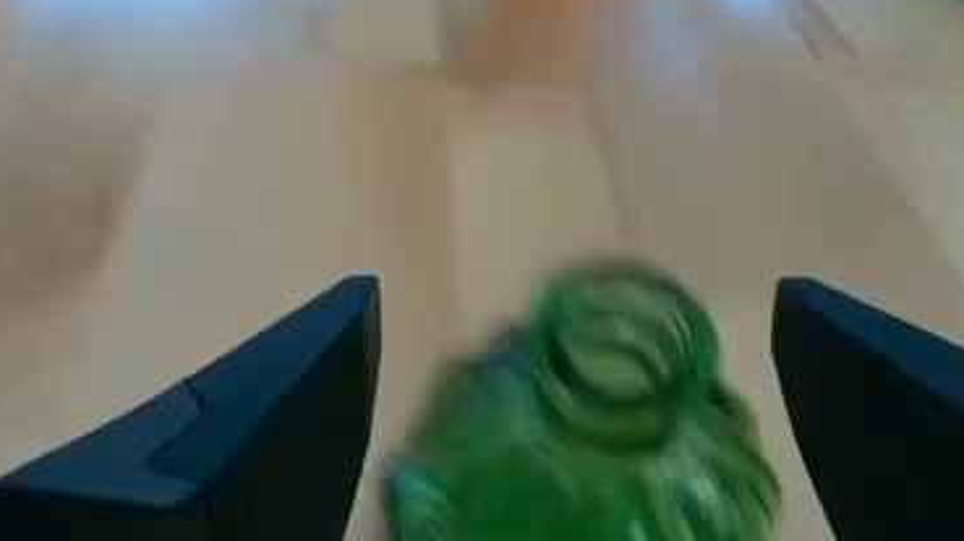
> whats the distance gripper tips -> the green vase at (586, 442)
Around 0.8 inches, I'd say.
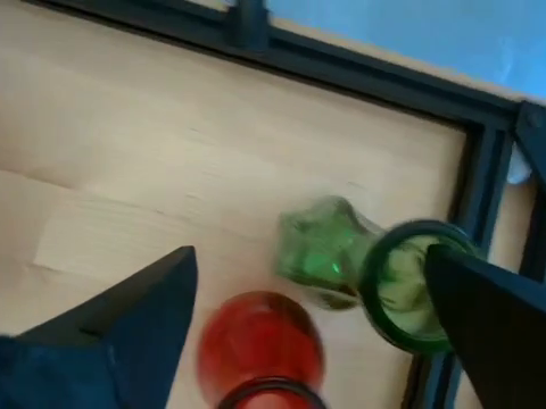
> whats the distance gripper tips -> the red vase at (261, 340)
Around 2.7 inches, I'd say.
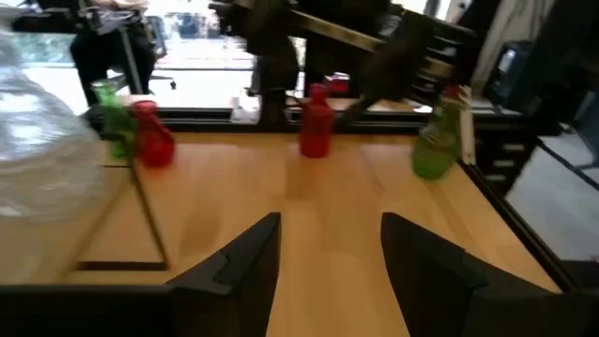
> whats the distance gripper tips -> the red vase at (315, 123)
Around 16.7 inches, I'd say.
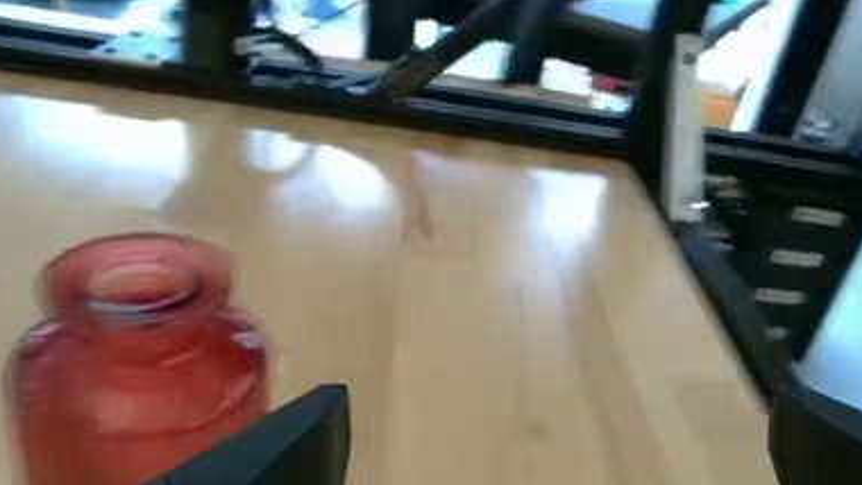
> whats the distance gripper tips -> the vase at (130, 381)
Around 3.8 inches, I'd say.
